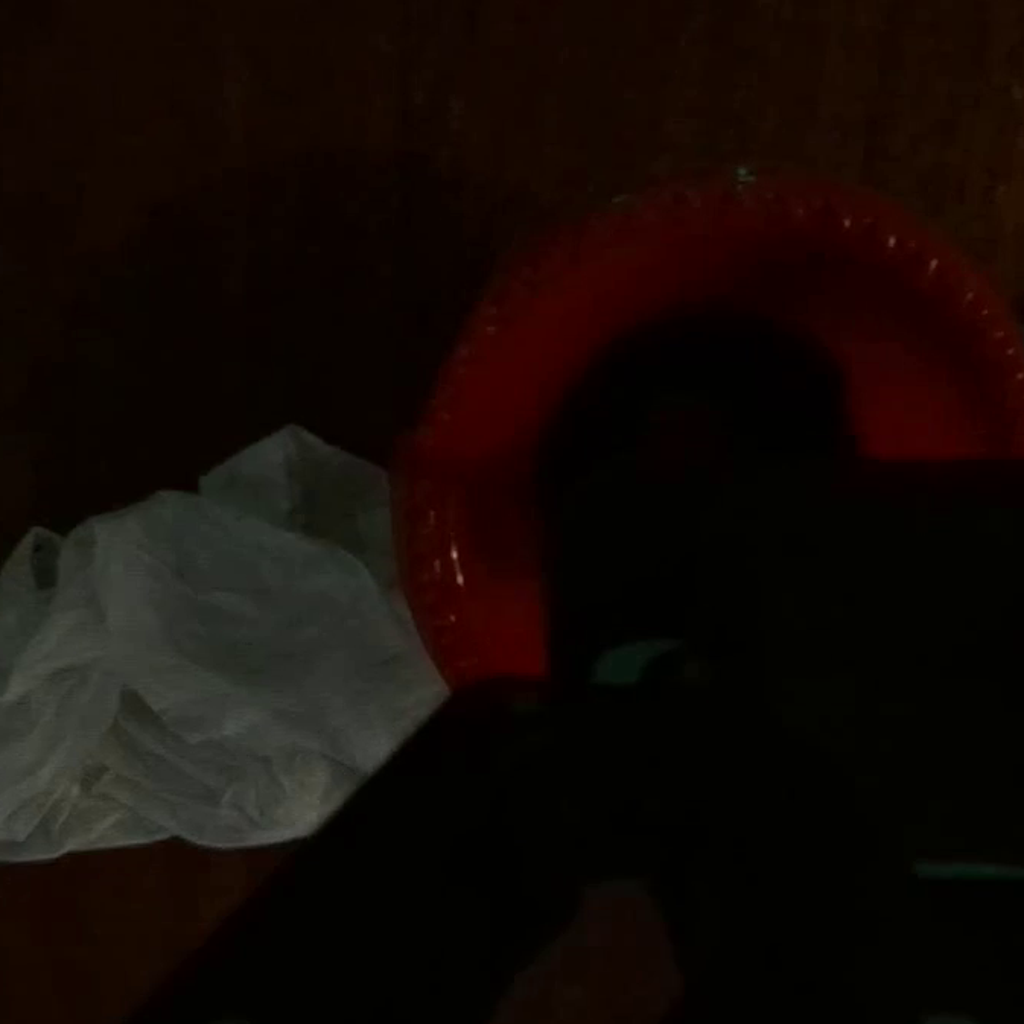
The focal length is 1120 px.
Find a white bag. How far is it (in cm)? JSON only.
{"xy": [197, 680], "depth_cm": 28.4}
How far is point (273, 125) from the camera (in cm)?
27.1
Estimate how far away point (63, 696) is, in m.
0.284
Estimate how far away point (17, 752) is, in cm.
28.7
